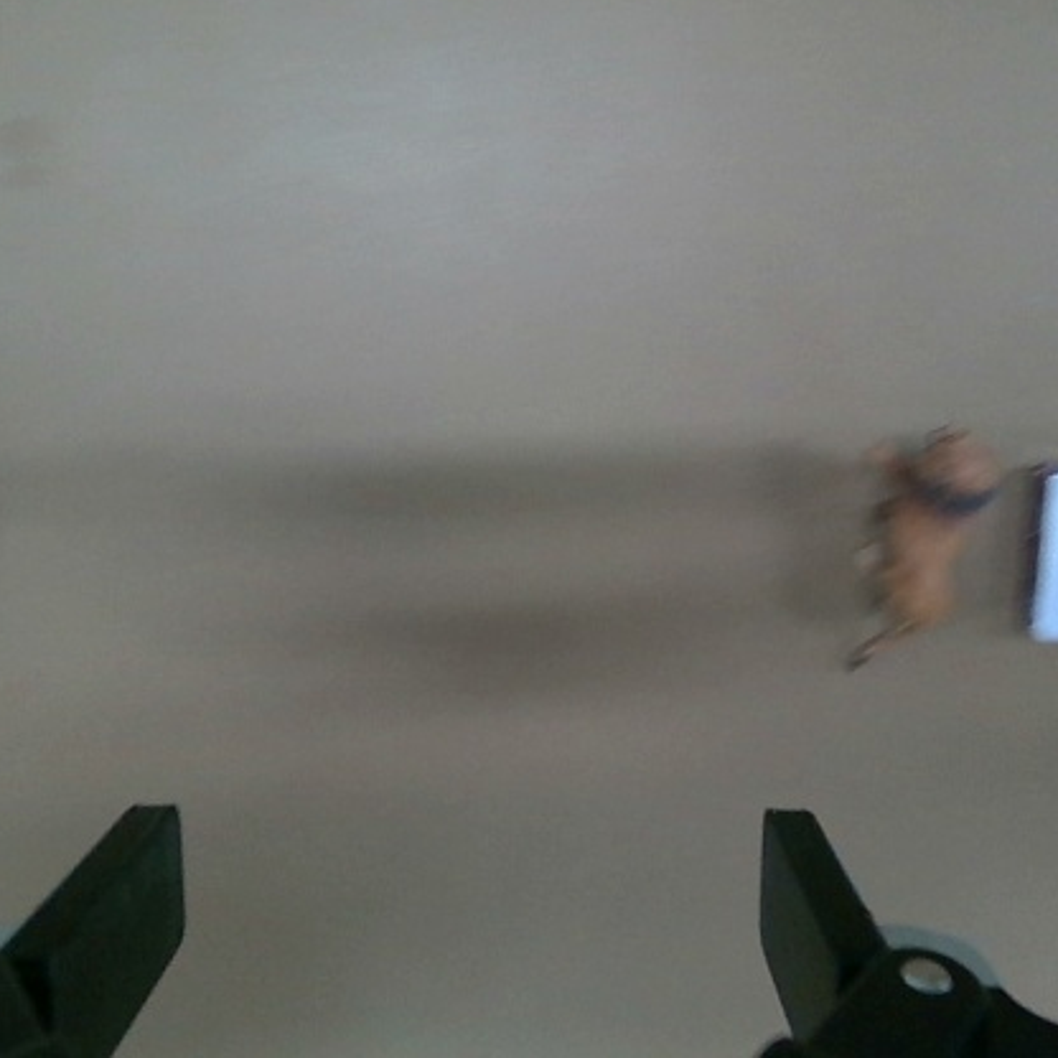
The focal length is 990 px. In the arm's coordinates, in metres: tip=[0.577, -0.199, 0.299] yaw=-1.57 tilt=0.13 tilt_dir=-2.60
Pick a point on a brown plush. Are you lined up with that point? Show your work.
Brown plush: at (944, 484)
Spot straight below the gripper: (472, 466)
Gap right in the picture: about 0.207 m
Gap up in the picture: about -0.005 m
Picture right, in the arm's axes = (cos(yaw), sin(yaw)) = (cos(-1.57), sin(-1.57)) = (0.001, -1.000)
Picture up, in the arm's axes = (-sin(yaw), cos(yaw)) = (1.000, 0.001)
Move = gap right * picture right + gap up * picture up = 0.207 * (0.001, -1.000) + (-0.005) * (1.000, 0.001) = (-0.005, -0.207) m
New position = tip + move = (0.577, -0.199) + (-0.005, -0.207) = (0.572, -0.406) m
Length of the move = sqrt((-0.005)^2 + (-0.207)^2) = 0.207 m
Lined up (within 0.02 m)? 0.207 >= 0.02, so no
